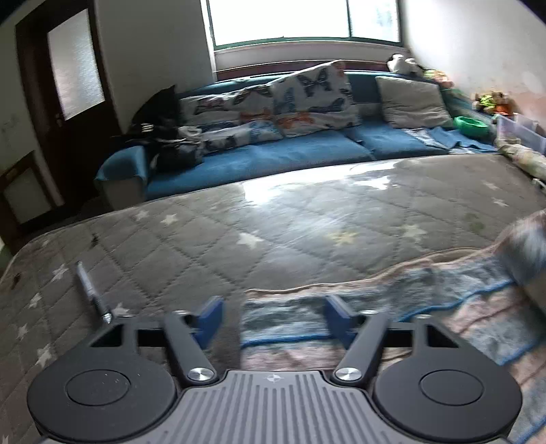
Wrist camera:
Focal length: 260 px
blue sofa position in the image: (273, 157)
pen pixel: (90, 290)
green bowl position in the image: (473, 125)
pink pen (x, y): pink pen not found
